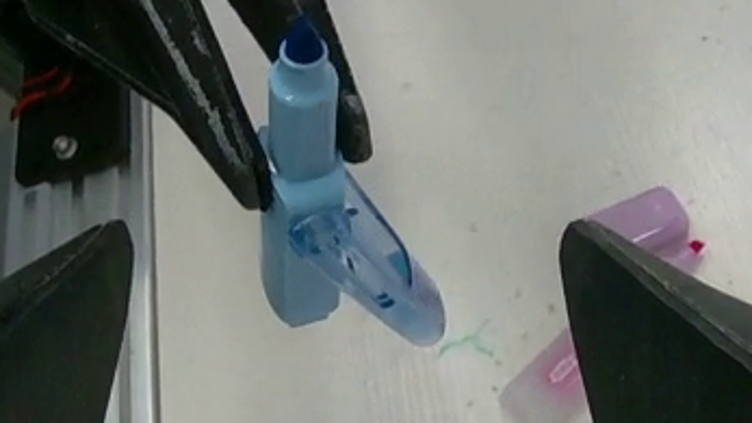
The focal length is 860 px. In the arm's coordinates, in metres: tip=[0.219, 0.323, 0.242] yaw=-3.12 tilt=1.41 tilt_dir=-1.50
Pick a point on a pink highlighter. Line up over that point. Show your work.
Pink highlighter: at (545, 393)
Spot straight below the gripper: (345, 200)
Error right in the picture: about 0.004 m
Error up in the picture: about 0.008 m (as if seen from straight overhead; perspective puts the point's pixel below the landing spot)
Picture right, in the arm's axes = (cos(yaw), sin(yaw)) = (cos(-3.12), sin(-3.12)) = (-1.000, -0.022)
Picture up, in the arm's axes = (-sin(yaw), cos(yaw)) = (0.022, -1.000)
Move = error right * picture right + error up * picture up = 0.004 * (-1.000, -0.022) + 0.008 * (0.022, -1.000) = (-0.004, -0.008) m
New position = tip + move = (0.219, 0.323) + (-0.004, -0.008) = (0.215, 0.315) m
Length of the move = sqrt((-0.004)^2 + (-0.008)^2) = 0.009 m
Lined up before moving (within 0.02 m)? 0.009 < 0.02, so yes
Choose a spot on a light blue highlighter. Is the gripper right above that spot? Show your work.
Light blue highlighter: at (328, 241)
Spot straight below the gripper: (345, 200)
Error right in the picture: about 0.000 m
Error up in the picture: about -0.010 m
Picture right, in the arm's axes = (cos(yaw), sin(yaw)) = (cos(-3.12), sin(-3.12)) = (-1.000, -0.022)
Picture up, in the arm's axes = (-sin(yaw), cos(yaw)) = (0.022, -1.000)
Move = error right * picture right + error up * picture up = 0.000 * (-1.000, -0.022) + (-0.010) * (0.022, -1.000) = (0.000, 0.010) m
New position = tip + move = (0.219, 0.323) + (0.000, 0.010) = (0.219, 0.333) m
Length of the move = sqrt(0.000^2 + 0.010^2) = 0.010 m
Lined up (within 0.02 m)? 0.010 < 0.02, so yes
